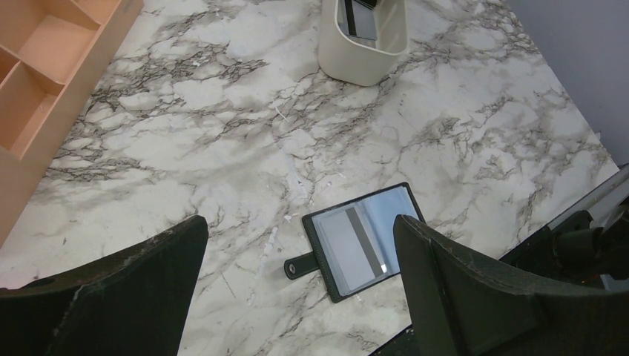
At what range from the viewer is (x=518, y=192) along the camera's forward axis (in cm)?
49.7

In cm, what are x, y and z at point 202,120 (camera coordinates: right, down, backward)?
(-13.6, -7.2, -37.7)

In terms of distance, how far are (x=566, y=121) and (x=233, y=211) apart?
2.050 feet

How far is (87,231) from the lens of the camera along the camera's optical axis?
0.306 meters

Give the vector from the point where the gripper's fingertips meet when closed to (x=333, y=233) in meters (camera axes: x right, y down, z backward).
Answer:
(0.025, 0.041, -0.224)

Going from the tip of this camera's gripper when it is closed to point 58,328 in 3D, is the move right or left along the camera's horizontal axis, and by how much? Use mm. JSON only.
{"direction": "left", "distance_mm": 43}

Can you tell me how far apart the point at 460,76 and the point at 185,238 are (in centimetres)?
54.9

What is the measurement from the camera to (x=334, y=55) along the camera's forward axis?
0.412m

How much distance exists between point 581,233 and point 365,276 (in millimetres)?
323

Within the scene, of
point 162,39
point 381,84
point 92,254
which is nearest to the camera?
point 92,254

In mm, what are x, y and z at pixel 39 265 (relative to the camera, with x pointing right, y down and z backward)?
(-251, 76, -287)

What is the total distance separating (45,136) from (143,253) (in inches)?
11.41

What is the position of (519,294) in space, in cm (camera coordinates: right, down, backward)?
(3.9, 2.2, -6.1)

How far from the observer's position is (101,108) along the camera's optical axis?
346 millimetres

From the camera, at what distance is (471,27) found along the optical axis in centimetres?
59.2

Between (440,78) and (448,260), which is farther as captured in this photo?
(440,78)

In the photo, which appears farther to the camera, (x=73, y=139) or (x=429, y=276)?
(x=73, y=139)

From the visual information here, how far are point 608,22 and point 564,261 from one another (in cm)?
44.4

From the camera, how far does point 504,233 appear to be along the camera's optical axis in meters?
0.464

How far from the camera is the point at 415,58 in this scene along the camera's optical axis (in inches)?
20.45

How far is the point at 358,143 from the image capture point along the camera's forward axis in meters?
0.434

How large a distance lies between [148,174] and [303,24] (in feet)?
0.994

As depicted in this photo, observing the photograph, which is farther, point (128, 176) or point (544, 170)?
point (544, 170)

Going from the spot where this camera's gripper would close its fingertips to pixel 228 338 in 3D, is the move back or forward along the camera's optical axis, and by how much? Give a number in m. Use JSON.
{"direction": "forward", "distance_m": 0.166}

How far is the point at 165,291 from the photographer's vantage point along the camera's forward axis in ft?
0.345

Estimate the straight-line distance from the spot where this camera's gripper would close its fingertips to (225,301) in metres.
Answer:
0.221

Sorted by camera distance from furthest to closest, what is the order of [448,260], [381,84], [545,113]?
[545,113] → [381,84] → [448,260]
